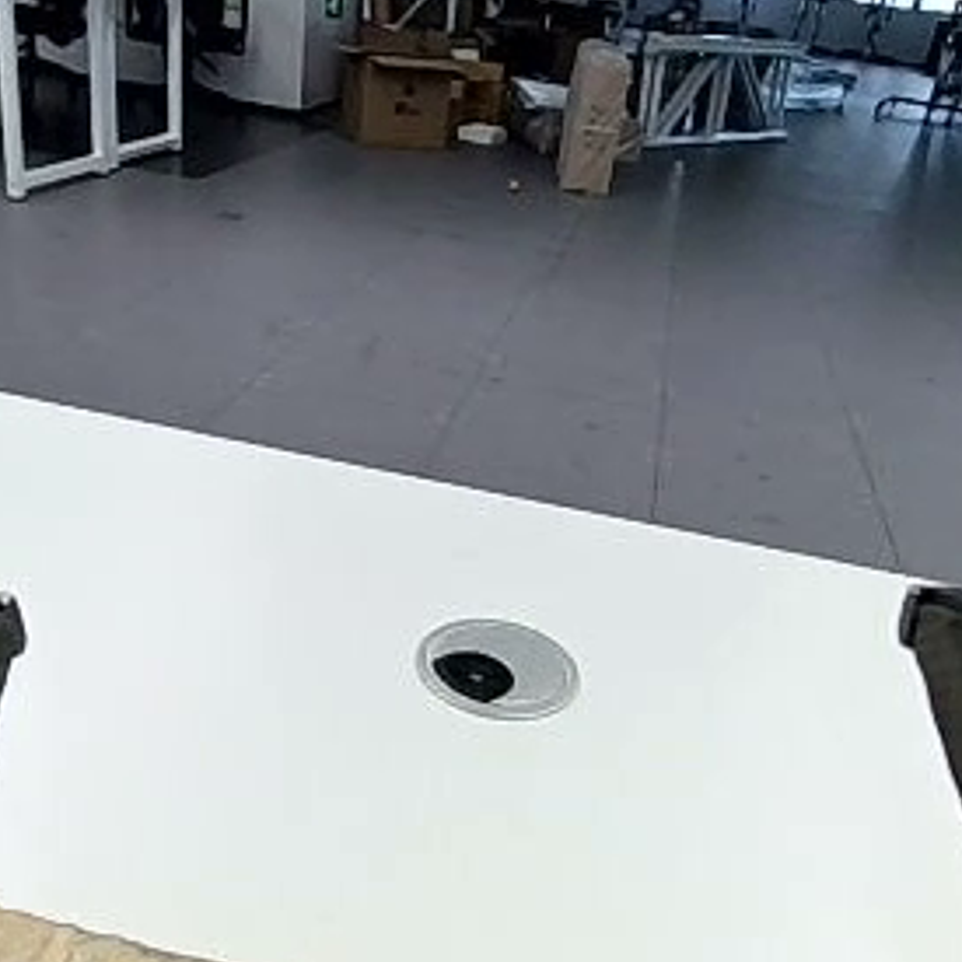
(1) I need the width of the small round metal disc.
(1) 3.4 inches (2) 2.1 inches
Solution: 2
